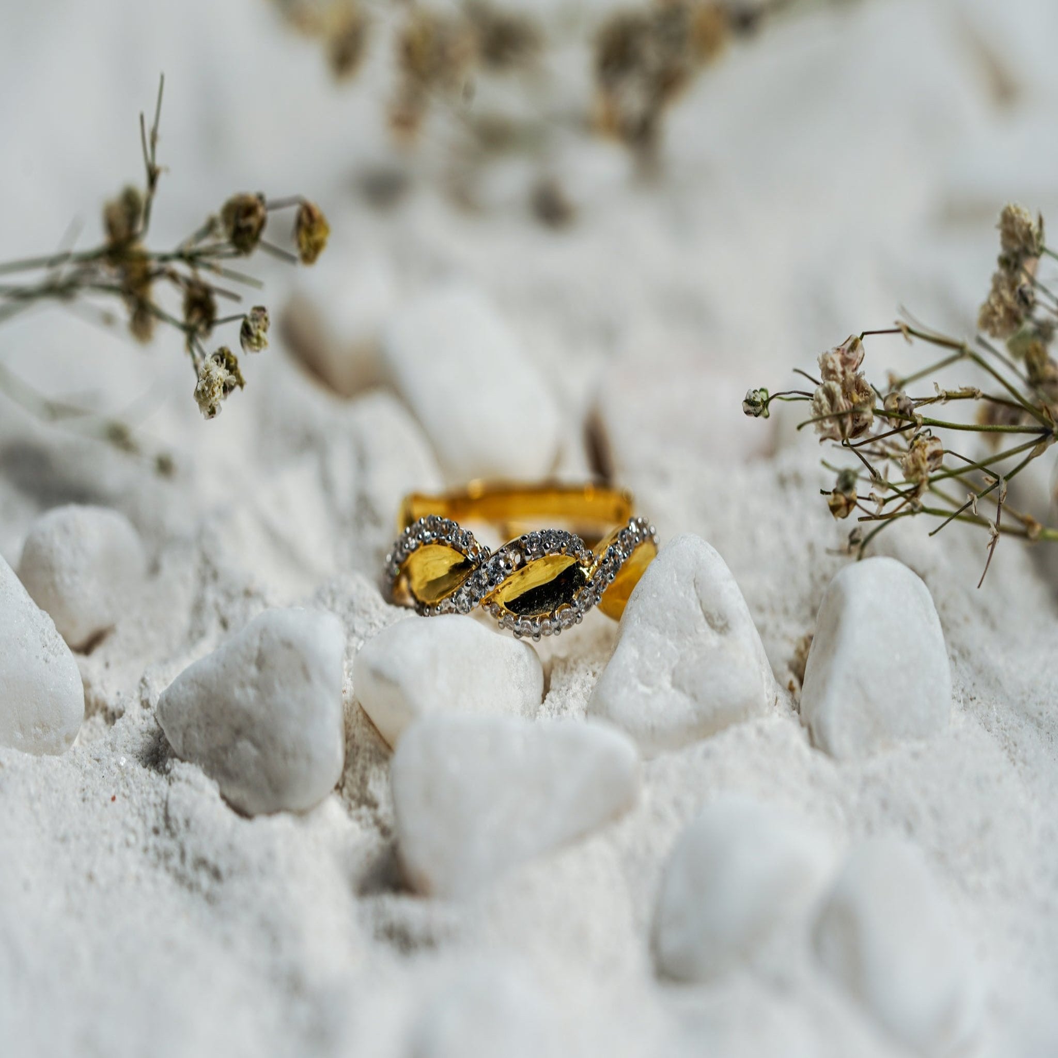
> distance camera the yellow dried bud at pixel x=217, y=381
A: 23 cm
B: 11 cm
B: 11 cm
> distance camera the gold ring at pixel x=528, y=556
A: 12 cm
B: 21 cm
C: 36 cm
A: 12 cm
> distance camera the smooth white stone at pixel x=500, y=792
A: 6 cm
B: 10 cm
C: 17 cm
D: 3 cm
B: 10 cm
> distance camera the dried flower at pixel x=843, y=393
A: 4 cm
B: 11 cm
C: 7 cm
B: 11 cm
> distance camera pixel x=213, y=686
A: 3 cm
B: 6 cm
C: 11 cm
C: 11 cm
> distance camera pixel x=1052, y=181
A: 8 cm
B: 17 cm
B: 17 cm
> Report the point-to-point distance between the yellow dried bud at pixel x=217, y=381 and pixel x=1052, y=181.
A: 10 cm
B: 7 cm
A: 10 cm
